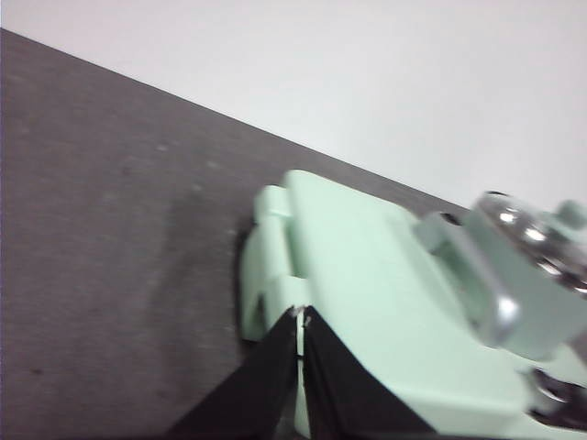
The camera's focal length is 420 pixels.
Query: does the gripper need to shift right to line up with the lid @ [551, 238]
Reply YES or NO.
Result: YES
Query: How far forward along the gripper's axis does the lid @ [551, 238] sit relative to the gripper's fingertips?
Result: 26.2 cm
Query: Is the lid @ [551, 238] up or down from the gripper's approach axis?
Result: down
